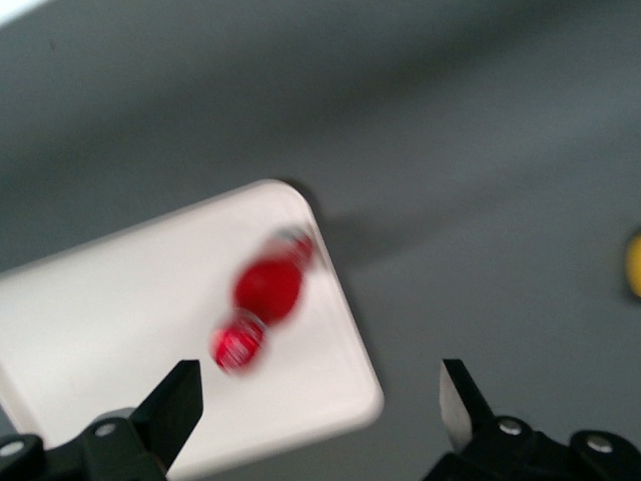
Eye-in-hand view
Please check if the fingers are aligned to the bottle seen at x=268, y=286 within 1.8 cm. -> Nope.
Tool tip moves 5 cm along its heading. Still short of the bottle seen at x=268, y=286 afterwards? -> Yep.
